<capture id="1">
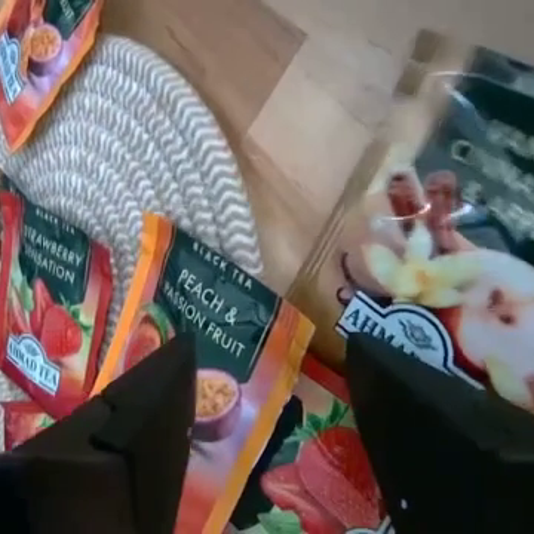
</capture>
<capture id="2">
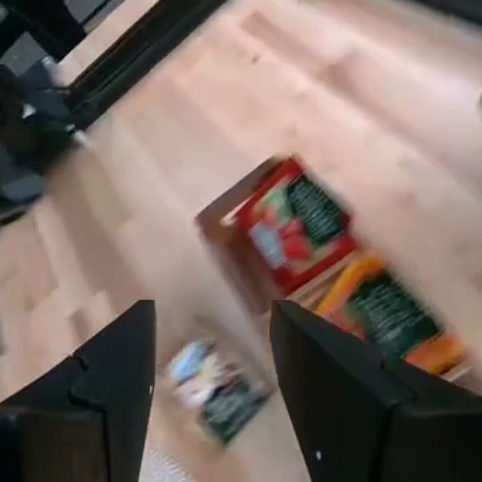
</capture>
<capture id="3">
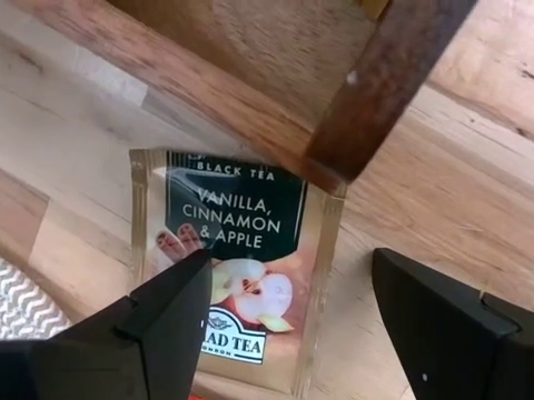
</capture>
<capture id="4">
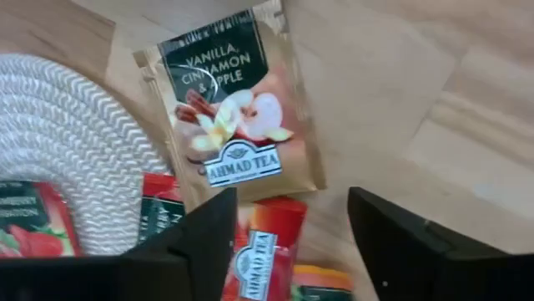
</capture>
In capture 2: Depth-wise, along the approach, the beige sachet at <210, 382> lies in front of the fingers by 15.6 cm.
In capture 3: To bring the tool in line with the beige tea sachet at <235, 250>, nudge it left.
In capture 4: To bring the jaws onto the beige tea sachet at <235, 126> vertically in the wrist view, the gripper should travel 2.5 cm up.
